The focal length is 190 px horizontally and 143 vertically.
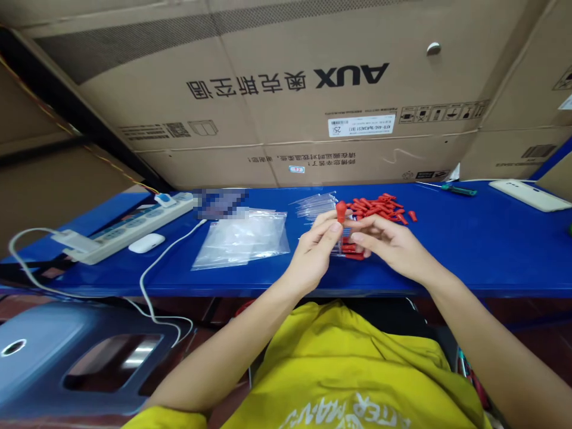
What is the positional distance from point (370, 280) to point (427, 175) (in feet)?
1.395

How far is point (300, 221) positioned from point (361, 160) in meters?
0.274

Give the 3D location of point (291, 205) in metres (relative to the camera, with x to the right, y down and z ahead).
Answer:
(0.017, -0.029, 0.504)

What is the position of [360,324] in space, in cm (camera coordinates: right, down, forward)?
(15.1, 29.8, 36.3)

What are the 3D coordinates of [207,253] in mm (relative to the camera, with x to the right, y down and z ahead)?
(-152, 104, 417)

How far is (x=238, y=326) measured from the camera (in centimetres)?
26.1

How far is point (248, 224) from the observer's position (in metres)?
0.465

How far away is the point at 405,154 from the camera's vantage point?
44.7 centimetres

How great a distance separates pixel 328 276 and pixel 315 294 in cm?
6.1

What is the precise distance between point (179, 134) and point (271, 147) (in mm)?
219

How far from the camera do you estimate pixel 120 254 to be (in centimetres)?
52.0

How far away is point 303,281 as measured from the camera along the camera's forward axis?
24.6cm

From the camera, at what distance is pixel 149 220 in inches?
20.90

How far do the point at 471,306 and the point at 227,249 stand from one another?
1.326 ft

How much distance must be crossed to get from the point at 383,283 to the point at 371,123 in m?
0.478

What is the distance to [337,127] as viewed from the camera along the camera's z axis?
0.420 metres

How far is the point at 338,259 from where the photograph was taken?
1.438 feet

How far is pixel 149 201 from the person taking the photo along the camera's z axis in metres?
0.710
